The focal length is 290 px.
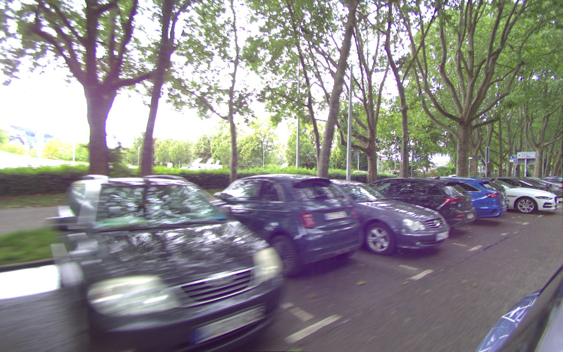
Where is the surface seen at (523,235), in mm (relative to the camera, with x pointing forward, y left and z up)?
(7194, -6079, -1507)

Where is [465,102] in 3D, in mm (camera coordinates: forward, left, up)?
(20514, -13236, 4742)

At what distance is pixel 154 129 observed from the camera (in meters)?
6.59

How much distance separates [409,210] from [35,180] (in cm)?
1363

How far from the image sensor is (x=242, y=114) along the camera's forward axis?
2214 centimetres

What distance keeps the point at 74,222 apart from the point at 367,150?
78.3 ft

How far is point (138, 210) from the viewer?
4914 millimetres

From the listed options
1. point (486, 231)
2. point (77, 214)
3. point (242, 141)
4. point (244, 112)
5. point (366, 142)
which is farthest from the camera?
point (242, 141)

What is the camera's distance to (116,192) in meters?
3.72

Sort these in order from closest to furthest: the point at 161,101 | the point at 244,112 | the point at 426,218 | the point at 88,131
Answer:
the point at 426,218, the point at 161,101, the point at 88,131, the point at 244,112

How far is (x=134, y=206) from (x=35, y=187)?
32.7 feet

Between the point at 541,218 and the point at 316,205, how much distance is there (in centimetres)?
1026

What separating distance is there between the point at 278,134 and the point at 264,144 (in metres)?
5.21

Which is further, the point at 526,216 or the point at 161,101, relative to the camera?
the point at 526,216

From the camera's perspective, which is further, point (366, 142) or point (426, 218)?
point (366, 142)

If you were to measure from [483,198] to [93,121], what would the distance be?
46.4 feet

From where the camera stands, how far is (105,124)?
12.2m

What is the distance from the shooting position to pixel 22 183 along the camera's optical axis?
11406 millimetres

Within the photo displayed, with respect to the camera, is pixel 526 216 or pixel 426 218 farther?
pixel 526 216

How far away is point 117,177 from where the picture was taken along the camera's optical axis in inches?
161

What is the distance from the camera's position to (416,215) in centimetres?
546

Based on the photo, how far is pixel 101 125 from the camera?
11851mm

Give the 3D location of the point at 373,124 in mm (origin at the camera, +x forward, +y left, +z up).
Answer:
(25125, -8244, 4023)
